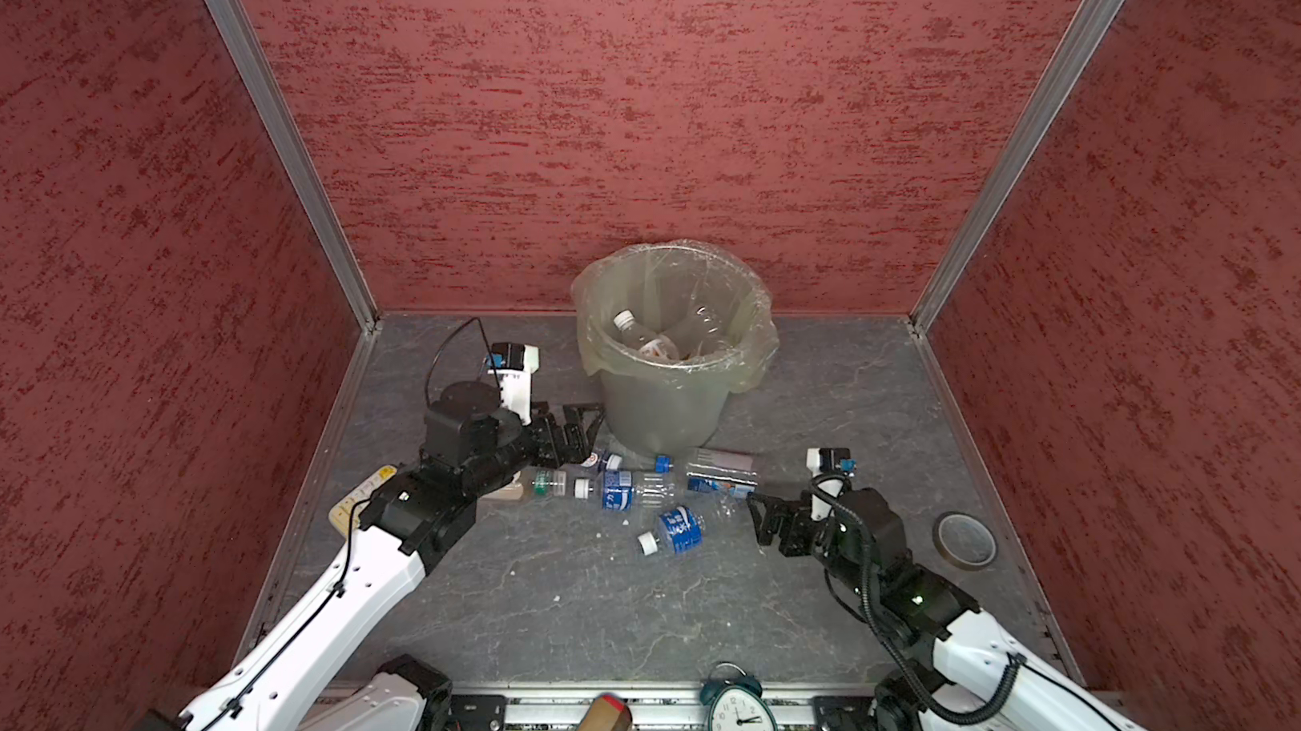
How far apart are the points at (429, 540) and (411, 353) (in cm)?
73.1
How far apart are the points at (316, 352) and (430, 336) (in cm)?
21.7
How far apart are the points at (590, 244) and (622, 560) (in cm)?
58.4
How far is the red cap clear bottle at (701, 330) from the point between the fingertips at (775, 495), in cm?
29.3
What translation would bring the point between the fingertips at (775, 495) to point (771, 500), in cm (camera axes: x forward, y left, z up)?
-9.6, 3.2, 1.3
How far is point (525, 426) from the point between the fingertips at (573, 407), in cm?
10.8
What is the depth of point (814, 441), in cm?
105.3
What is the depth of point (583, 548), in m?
0.919
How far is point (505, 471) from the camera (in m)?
0.619
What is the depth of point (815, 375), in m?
1.143
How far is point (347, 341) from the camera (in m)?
1.215
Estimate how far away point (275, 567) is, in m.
0.955
